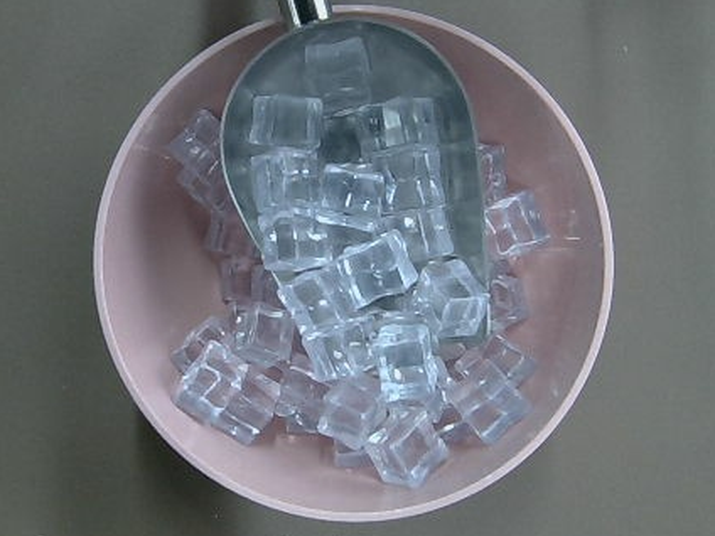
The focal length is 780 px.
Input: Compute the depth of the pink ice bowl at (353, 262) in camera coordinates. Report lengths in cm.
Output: About 30.6cm from the camera.
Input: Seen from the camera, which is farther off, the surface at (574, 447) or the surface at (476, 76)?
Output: My answer is the surface at (574, 447).
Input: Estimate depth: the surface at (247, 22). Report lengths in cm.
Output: That's 40.5cm.
